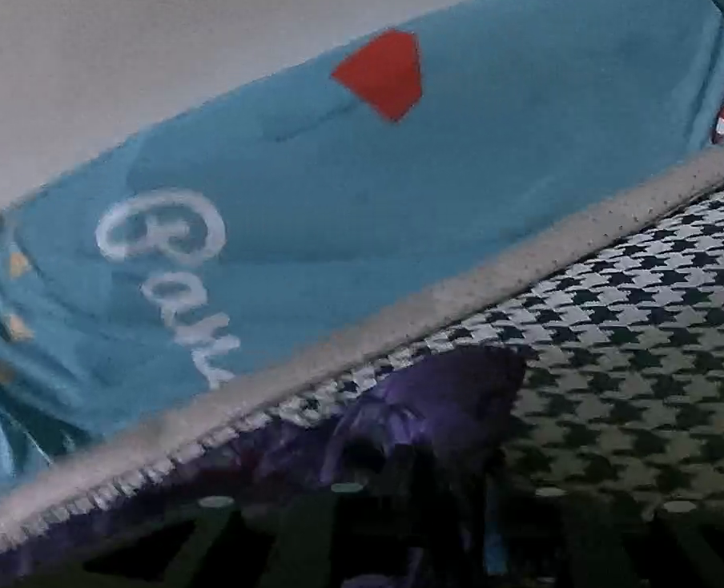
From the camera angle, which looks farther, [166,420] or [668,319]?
[166,420]

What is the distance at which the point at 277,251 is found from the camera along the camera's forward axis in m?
0.375

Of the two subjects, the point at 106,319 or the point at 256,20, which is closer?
the point at 106,319

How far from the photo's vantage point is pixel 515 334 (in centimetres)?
32.7

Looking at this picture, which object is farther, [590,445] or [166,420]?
[166,420]

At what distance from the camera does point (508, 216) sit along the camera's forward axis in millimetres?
380

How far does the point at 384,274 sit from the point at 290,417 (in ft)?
0.353

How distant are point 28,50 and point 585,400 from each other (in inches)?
18.17

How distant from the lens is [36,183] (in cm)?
43.4

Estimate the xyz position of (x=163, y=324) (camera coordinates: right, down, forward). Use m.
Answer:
(-0.130, 0.018, 0.376)

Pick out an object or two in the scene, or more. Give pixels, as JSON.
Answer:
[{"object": "garment", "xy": [431, 407]}]

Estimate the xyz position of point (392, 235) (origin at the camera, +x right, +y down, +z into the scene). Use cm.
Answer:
(1.9, -3.7, 37.8)

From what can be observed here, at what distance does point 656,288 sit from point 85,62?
17.09 inches

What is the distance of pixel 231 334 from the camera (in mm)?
382

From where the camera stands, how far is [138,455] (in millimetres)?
367

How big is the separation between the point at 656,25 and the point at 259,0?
11.65 inches

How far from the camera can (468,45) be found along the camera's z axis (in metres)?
0.363

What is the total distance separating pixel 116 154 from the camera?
0.379 meters
